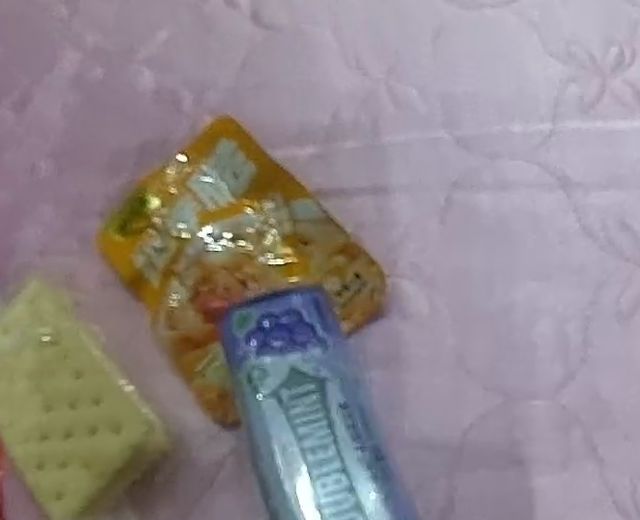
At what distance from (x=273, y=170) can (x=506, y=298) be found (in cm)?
8.1

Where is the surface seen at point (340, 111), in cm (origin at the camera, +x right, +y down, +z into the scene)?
(0.6, -5.0, 19.5)

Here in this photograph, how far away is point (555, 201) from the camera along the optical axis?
0.537ft

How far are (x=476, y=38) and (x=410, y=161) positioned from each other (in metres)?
0.061

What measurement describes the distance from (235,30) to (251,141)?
6.6cm

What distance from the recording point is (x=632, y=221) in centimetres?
15.6

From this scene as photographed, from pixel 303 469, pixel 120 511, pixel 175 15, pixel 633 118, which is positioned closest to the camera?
pixel 303 469

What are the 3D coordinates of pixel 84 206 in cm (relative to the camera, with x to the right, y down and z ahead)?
(-8.5, -2.2, 20.4)

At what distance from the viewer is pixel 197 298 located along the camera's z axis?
0.170m

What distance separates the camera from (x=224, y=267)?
0.171 m

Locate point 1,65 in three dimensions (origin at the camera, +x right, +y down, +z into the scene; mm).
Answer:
(-164, -110, 267)

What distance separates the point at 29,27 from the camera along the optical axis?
27.6cm

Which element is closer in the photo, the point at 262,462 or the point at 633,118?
the point at 262,462

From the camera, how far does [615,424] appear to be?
0.133 m

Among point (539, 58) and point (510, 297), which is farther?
point (539, 58)

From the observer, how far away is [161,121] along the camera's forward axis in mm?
213

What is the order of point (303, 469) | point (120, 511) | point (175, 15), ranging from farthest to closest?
point (175, 15)
point (120, 511)
point (303, 469)

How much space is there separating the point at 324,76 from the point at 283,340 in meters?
0.109

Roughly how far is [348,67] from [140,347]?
117 millimetres

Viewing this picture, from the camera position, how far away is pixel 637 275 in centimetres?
14.9

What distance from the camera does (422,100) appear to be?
0.623 ft

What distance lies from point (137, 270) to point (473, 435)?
0.369 ft

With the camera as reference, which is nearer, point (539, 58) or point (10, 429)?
point (10, 429)
